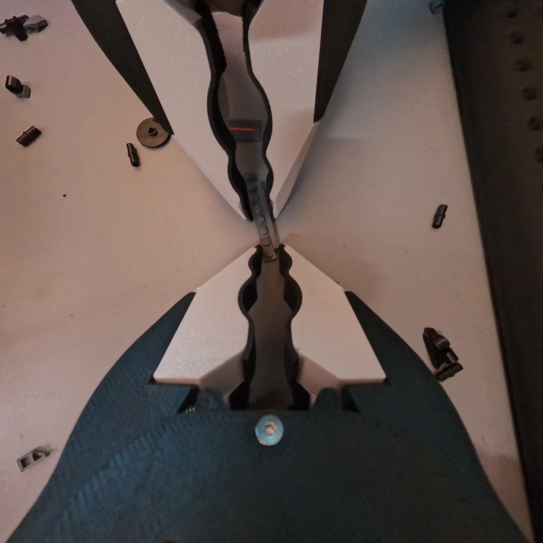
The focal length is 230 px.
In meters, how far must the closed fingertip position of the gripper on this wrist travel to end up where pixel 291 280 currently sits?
0.054

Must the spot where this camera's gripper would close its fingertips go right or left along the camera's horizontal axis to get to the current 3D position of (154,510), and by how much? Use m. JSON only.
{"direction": "left", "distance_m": 0.020}

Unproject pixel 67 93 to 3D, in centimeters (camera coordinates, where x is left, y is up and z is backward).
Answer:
(15.5, 13.5, -17.3)

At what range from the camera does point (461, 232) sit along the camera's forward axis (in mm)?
156

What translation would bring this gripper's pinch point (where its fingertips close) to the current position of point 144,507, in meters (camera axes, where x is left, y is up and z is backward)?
(0.022, -0.056, 0.112)

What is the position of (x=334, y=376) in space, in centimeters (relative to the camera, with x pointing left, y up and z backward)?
(-1.8, -2.9, -6.3)

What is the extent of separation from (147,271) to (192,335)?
3.87 inches

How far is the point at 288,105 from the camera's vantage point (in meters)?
0.092

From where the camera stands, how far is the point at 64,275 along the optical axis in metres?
0.153

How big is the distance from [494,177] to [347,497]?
19.9 centimetres

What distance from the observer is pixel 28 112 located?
0.171 m

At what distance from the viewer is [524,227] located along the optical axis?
0.138 meters

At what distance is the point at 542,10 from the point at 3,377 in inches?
17.01

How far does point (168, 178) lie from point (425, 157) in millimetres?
185

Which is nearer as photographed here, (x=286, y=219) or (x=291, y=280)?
(x=291, y=280)

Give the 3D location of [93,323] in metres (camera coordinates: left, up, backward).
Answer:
(0.116, -0.034, -0.148)

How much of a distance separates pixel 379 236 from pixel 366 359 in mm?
111

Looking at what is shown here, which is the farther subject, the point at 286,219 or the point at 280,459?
the point at 286,219

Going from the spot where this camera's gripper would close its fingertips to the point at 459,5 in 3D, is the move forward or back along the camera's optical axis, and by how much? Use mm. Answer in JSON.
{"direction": "forward", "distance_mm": 19}

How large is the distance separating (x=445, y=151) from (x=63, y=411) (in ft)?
1.009

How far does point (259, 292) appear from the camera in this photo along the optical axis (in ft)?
0.494

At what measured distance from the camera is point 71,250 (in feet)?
0.509

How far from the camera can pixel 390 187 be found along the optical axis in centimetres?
16.1

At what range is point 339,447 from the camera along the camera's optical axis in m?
0.046

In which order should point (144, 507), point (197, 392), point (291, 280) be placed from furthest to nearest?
point (291, 280) > point (197, 392) > point (144, 507)

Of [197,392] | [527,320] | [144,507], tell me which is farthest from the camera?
[527,320]

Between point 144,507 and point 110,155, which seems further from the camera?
point 110,155
